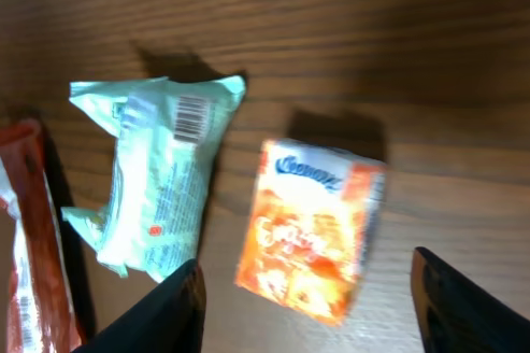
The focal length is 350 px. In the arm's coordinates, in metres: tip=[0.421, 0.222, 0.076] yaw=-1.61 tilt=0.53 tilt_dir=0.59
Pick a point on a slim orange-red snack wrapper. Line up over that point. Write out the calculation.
Slim orange-red snack wrapper: at (318, 185)
Spot straight below the gripper: (339, 240)
Offset right in the image ≈ -0.009 m
Offset up in the image ≈ 0.023 m
Image right, in the arm's axes = (cos(yaw), sin(yaw)) = (cos(-1.61), sin(-1.61)) = (-0.039, -0.999)
Image up, in the arm's axes = (-sin(yaw), cos(yaw)) = (0.999, -0.039)
Move = offset right × image right + offset up × image up = -0.009 × (-0.039, -0.999) + 0.023 × (0.999, -0.039) = (0.023, 0.008) m
Goal = tip + move = (0.421, 0.222) + (0.023, 0.008) = (0.444, 0.230) m
Distance to move = √(0.023² + 0.008²) = 0.024 m
Lined up before moving (within 0.02 m)? 0.024 ≥ 0.02, so no
